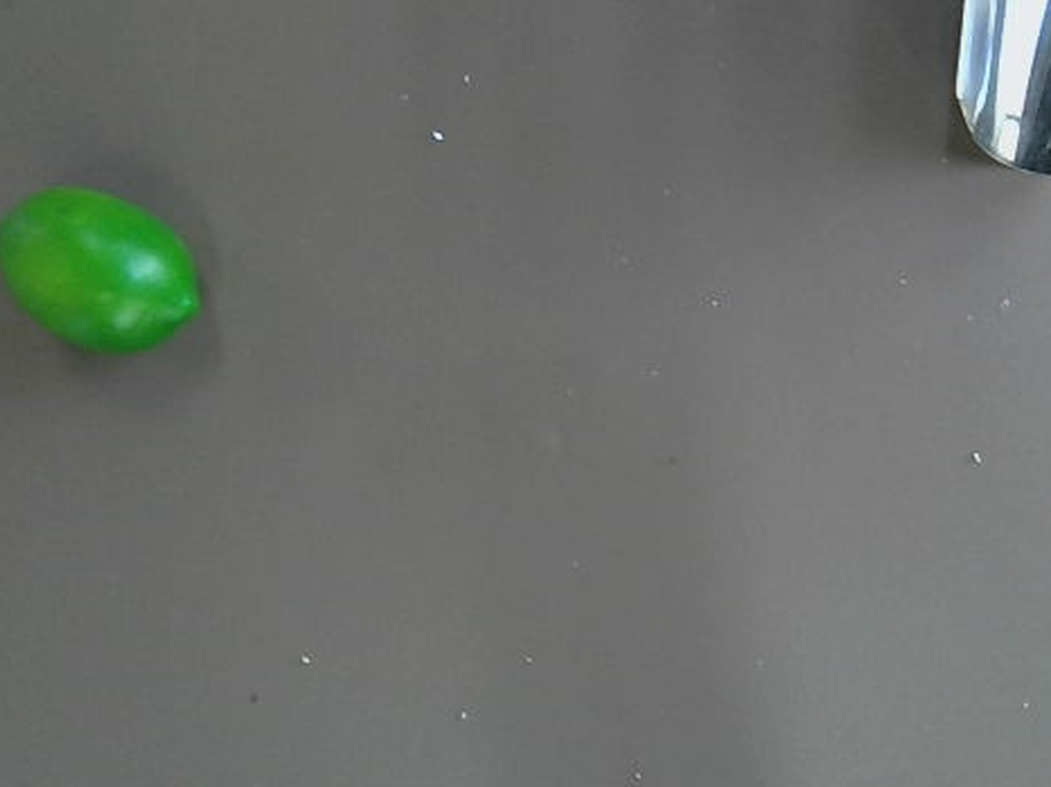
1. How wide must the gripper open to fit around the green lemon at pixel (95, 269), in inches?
About 2.6 in.
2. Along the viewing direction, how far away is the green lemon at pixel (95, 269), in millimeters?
About 348 mm.
